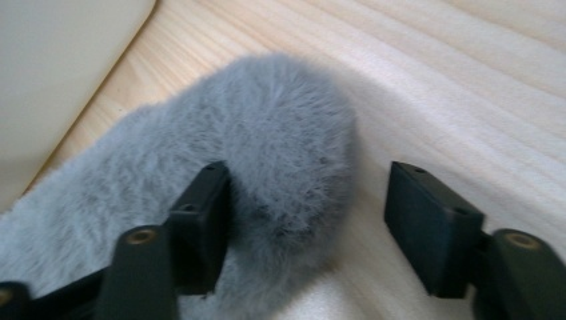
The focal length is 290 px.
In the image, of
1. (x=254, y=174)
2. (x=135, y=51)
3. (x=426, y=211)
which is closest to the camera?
(x=426, y=211)

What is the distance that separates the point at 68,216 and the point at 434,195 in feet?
0.38

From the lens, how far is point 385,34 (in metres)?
0.12

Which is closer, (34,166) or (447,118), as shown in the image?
(447,118)

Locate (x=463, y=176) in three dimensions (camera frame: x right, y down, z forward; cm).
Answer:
(6.3, 0.6, 10.0)

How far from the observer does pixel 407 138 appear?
11.1 centimetres

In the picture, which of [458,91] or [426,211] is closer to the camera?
[426,211]

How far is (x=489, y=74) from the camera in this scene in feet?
0.34

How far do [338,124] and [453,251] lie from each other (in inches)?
1.86

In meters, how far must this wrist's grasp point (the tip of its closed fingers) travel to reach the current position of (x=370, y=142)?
0.03

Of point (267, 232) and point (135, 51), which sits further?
point (135, 51)

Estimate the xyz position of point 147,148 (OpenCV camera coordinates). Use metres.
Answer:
(-0.049, -0.004, 0.105)

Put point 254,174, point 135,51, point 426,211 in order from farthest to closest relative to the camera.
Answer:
point 135,51 → point 254,174 → point 426,211

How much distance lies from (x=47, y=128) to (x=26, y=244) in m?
0.13

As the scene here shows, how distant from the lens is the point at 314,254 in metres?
0.10

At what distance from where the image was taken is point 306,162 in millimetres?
89

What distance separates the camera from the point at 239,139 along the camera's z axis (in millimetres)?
96

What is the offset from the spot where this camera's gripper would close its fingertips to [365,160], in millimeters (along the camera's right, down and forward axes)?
(24, -6, 4)

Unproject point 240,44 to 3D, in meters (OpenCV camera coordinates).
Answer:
(-0.023, -0.064, 0.161)

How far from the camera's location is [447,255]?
64 millimetres

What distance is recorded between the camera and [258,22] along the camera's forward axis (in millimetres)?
159

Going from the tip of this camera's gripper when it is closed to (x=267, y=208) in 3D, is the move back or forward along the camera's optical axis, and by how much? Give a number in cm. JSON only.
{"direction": "back", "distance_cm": 2.3}

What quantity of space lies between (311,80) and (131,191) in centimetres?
7.2

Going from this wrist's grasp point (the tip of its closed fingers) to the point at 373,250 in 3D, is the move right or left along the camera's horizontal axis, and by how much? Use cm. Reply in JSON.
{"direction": "right", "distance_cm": 2.5}

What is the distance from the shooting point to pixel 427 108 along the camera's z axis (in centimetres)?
11.0
